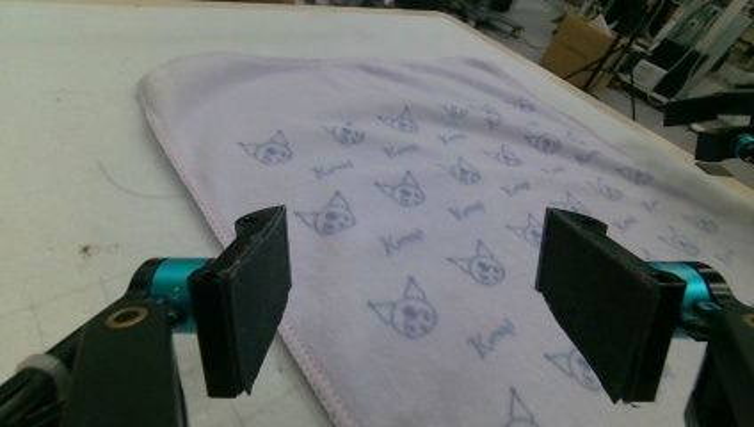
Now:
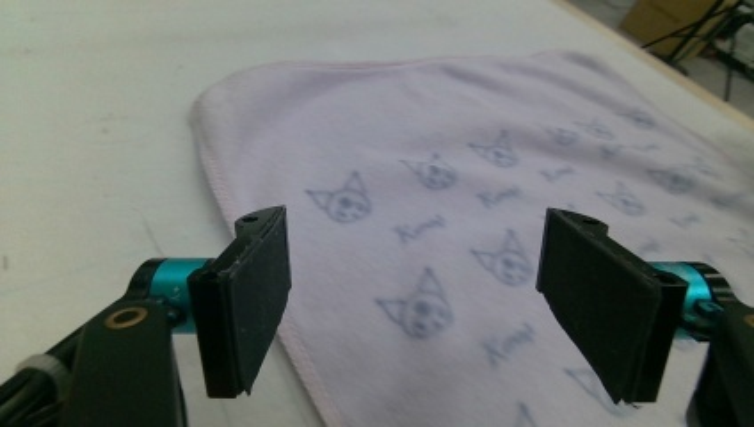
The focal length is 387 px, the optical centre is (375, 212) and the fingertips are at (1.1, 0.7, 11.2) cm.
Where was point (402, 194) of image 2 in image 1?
[319, 147]
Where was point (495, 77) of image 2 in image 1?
[403, 72]
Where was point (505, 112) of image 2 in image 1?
[410, 96]
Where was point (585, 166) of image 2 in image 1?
[475, 133]
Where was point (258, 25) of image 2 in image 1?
[196, 29]
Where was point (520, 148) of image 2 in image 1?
[420, 120]
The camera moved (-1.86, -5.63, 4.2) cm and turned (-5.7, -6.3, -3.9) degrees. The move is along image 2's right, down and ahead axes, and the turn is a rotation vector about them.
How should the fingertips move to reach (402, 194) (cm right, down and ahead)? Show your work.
In image 1: (319, 147)
Lens distortion: small
With the camera's turn undone = (319, 147) rotated by (5.7, 6.3, 3.9) degrees = (367, 105)
Shift in y = 105 - 194 = -89 px
Pixels from centre = 105 - 212 = -107 px
Depth = (focal length × move down - pixels from centre × move ahead) / shift = (387 × (-5.63) - (-107) × 4.2) / (-89) = (-2178.81 - (-449.4)) / (-89) = -1729.41 / (-89) = 19.4 cm
Right of the camera = (x - centre x) × depth / focal length = (402 - 375) × 19.4 / 387 = 1.4 cm
Down from the camera = (y - centre y) × depth / focal length = (194 - 212) × 19.4 / 387 = -0.9 cm
From the fingertips = (right, down, depth) - fingertips = (1.4, -0.9, 19.4) - (1.1, 0.7, 11.2) = (0.3, -1.6, 8.2) cm
Between the fingers? no
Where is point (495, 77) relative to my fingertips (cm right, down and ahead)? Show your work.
In image 1: (403, 72)
Lens distortion: small
With the camera's turn undone = (403, 72) rotated by (5.7, 6.3, 3.9) degrees = (460, 28)
Shift in y = 28 - 77 = -49 px
Pixels from centre = 28 - 212 = -184 px
Depth = (focal length × move down - pixels from centre × move ahead) / shift = (387 × (-5.63) - (-184) × 4.2) / (-49) = (-2178.81 - (-772.8)) / (-49) = -1406.01 / (-49) = 28.7 cm
Right of the camera = (x - centre x) × depth / focal length = (495 - 375) × 28.7 / 387 = 8.9 cm
Down from the camera = (y - centre y) × depth / focal length = (77 - 212) × 28.7 / 387 = -10.0 cm
From the fingertips = (right, down, depth) - fingertips = (8.9, -10.0, 28.7) - (1.1, 0.7, 11.2) = (7.8, -10.7, 17.5) cm
Between the fingers? no
